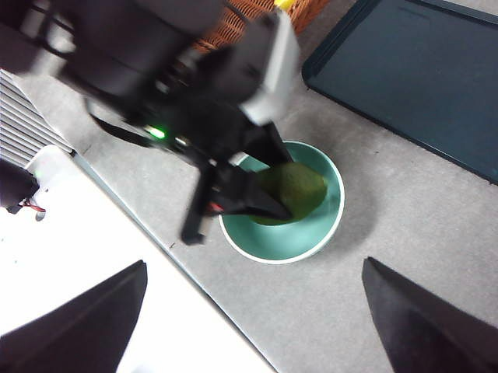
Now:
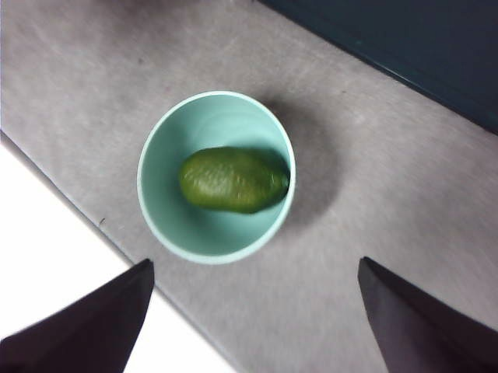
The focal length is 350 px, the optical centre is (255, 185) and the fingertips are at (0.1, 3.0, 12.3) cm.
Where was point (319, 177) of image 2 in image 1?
[357, 214]
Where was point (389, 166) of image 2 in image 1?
[414, 207]
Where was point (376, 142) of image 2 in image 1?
[403, 189]
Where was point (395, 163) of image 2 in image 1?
[419, 205]
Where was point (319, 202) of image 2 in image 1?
[357, 233]
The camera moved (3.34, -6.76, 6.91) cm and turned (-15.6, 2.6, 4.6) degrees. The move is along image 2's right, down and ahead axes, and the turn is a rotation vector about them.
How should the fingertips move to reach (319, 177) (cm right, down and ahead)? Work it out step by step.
Same point in image 1: (357, 214)
Lens distortion: small
With the camera's turn undone = (357, 214) rotated by (15.6, -2.6, -4.6) degrees = (340, 110)
Shift in y = 110 - 177 = -67 px
Pixels from centre = 110 - 185 = -75 px
Depth = (focal length * move down - pixels from centre * move ahead) / shift = (350 * (-6.76) - (-75) * 6.91) / (-67) = (-2366 - (-518.25)) / (-67) = -1847.75 / (-67) = 27.6 cm
Right of the camera = (x - centre x) * depth / focal length = (319 - 255) * 27.6 / 350 = 5.0 cm
Down from the camera = (y - centre y) * depth / focal length = (177 - 185) * 27.6 / 350 = -0.6 cm
From the fingertips = (right, down, depth) - fingertips = (5.0, -0.6, 27.6) - (0.1, 3.0, 12.3) = (4.9, -3.6, 15.3) cm
Between the fingers? no
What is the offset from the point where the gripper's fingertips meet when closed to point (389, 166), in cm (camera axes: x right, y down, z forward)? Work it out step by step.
Same point in image 1: (414, 207)
Lens distortion: small
With the camera's turn undone = (414, 207) rotated by (15.6, -2.6, -4.6) degrees = (396, 99)
Shift in y = 99 - 166 = -67 px
Pixels from centre = 99 - 185 = -86 px
Depth = (focal length * move down - pixels from centre * move ahead) / shift = (350 * (-6.76) - (-86) * 6.91) / (-67) = (-2366 - (-594.26)) / (-67) = -1771.74 / (-67) = 26.4 cm
Right of the camera = (x - centre x) * depth / focal length = (389 - 255) * 26.4 / 350 = 10.1 cm
Down from the camera = (y - centre y) * depth / focal length = (166 - 185) * 26.4 / 350 = -1.4 cm
From the fingertips = (right, down, depth) - fingertips = (10.1, -1.4, 26.4) - (0.1, 3.0, 12.3) = (10.0, -4.4, 14.1) cm
Between the fingers? no
